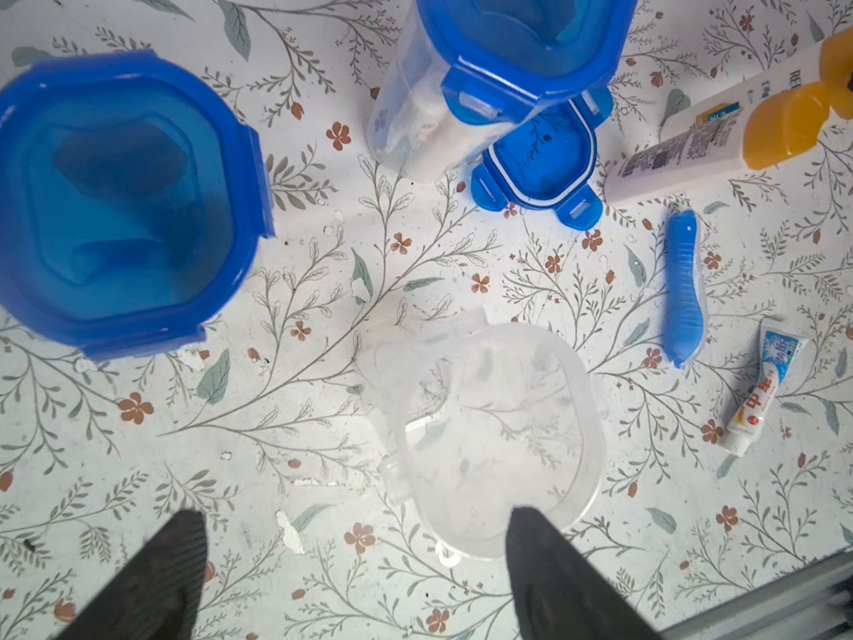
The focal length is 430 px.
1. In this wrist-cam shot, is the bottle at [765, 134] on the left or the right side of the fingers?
right
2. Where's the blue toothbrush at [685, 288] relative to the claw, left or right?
right
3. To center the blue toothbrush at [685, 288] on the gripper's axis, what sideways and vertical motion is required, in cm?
right: 22.8 cm; down: 5.0 cm
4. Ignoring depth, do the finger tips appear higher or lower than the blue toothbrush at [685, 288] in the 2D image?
lower
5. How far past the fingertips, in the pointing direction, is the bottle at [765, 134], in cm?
15.5 cm
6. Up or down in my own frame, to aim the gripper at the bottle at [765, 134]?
up
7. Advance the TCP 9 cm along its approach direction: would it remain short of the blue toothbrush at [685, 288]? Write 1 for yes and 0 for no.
1
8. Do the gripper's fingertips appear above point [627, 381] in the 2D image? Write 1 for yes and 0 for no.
0
